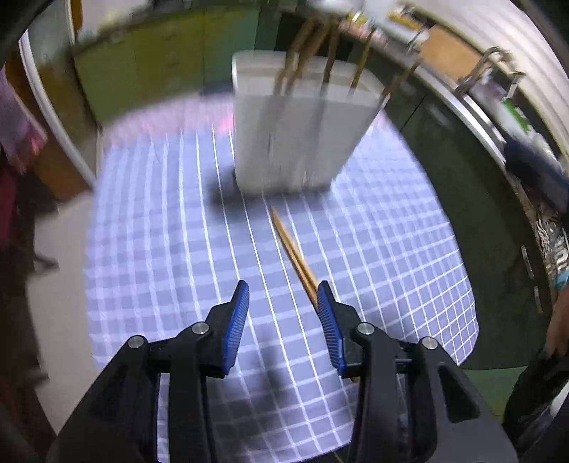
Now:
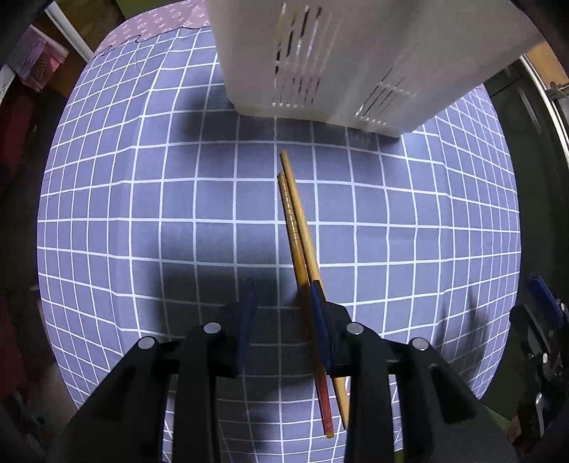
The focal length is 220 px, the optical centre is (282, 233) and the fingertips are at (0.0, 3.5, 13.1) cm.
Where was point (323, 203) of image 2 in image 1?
[300, 236]
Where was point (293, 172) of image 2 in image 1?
[281, 222]
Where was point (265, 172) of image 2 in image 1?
[266, 226]
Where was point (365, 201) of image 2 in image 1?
[323, 232]
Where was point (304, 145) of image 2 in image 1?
[281, 205]
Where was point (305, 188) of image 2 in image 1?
[288, 230]
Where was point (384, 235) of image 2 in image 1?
[339, 248]
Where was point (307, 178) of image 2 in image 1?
[288, 226]
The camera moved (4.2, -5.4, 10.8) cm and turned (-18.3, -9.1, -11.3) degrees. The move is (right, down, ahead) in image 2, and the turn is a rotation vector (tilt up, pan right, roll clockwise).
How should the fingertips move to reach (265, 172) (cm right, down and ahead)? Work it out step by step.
Match in image 1: (266, 226)
Lens distortion: small
Without the rotation = (266, 226) rotated by (18.3, 9.1, 11.3) degrees = (310, 153)
Parallax in x = 310 - 265 = 45 px
Pixels from centre = 310 - 282 = 28 px
Depth = (focal length × move right - pixels from centre × move ahead) / parallax = (220 × 4.2 - 28 × 10.8) / 45 = (924 - 302.4) / 45 = 621.6 / 45 = 13.8 cm
Right of the camera ≈ -1.1 cm
Down from the camera ≈ -4.0 cm
From the fingertips = (right, down, depth) - fingertips = (-1.1, -4.0, 13.8) - (0.0, 3.5, 13.1) = (-1.1, -7.5, 0.7) cm
Would the fingertips close on that exact spot? no
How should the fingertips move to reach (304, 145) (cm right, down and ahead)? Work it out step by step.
Match in image 1: (281, 205)
Lens distortion: too large to triangulate
Estimated depth ≈ 14.1 cm
Right of the camera ≈ 1.5 cm
Down from the camera ≈ -6.1 cm
From the fingertips = (right, down, depth) - fingertips = (1.5, -6.1, 14.1) - (0.0, 3.5, 13.1) = (1.5, -9.6, 1.0) cm
Would the fingertips close on that exact spot? no
